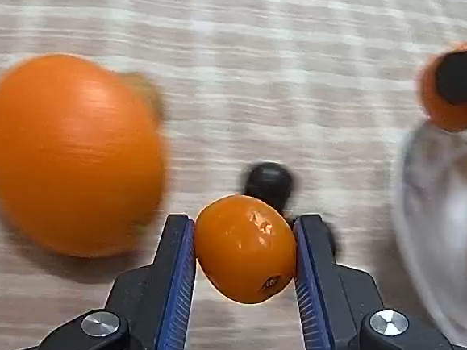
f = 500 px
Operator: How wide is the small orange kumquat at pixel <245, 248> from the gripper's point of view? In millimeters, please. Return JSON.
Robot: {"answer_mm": 23}
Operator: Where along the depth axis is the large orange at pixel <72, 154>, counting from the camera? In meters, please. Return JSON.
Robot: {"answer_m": 0.143}
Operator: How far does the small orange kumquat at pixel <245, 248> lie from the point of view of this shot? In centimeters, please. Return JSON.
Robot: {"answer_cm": 10.9}
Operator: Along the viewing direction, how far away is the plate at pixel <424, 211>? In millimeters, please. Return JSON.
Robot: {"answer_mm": 203}
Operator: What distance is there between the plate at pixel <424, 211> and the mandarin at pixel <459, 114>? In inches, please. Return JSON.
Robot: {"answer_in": 2.1}
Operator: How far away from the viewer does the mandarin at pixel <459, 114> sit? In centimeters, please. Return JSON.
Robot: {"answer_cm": 17.1}
